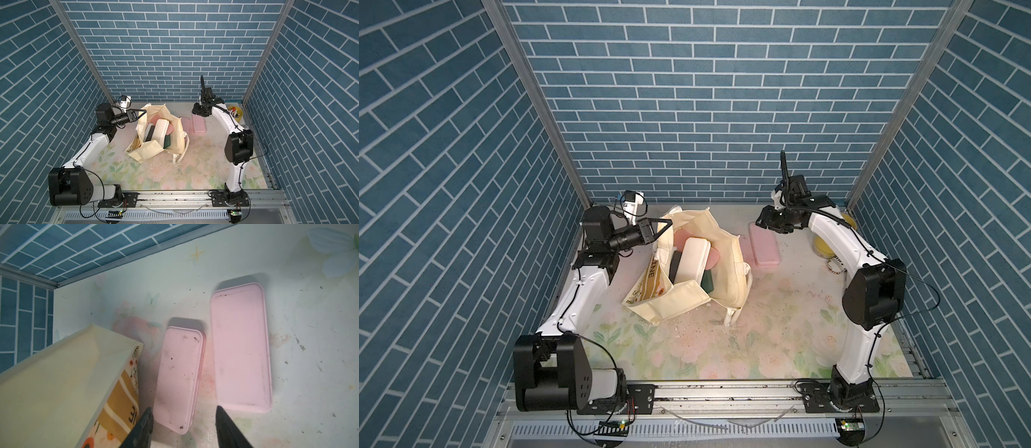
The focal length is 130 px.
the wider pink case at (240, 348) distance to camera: 216 millimetres
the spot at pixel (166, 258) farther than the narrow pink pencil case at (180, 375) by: 63 millimetres
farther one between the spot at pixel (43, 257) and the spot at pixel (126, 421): the spot at pixel (43, 257)
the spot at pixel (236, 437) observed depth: 65 millimetres
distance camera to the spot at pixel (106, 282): 415 millimetres
